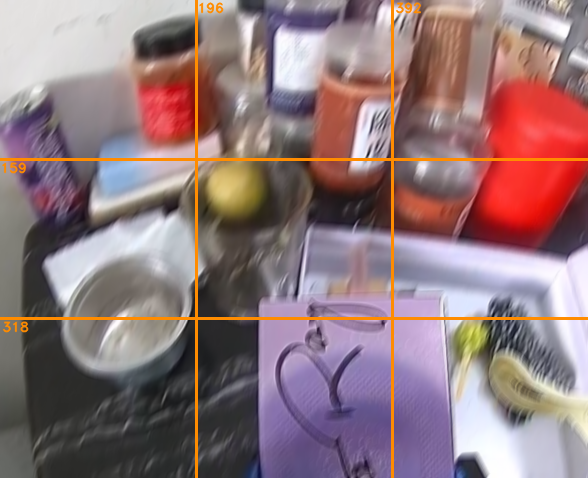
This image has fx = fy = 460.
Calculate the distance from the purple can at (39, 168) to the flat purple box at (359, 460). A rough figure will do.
39 centimeters
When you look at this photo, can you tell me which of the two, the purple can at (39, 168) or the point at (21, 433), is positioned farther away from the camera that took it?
the point at (21, 433)
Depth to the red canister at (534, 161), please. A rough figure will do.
33 centimeters
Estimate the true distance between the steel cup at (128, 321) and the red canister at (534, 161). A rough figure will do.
36 centimeters
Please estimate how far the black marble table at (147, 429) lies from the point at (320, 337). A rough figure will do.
25 centimeters
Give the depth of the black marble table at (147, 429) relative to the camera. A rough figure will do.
30 centimeters
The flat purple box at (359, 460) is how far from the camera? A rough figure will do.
10 centimeters
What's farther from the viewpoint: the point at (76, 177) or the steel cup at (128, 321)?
the point at (76, 177)
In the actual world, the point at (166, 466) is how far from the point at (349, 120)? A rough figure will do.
27 centimeters
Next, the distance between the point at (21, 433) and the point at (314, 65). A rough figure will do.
64 centimeters
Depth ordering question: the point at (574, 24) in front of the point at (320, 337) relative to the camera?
no
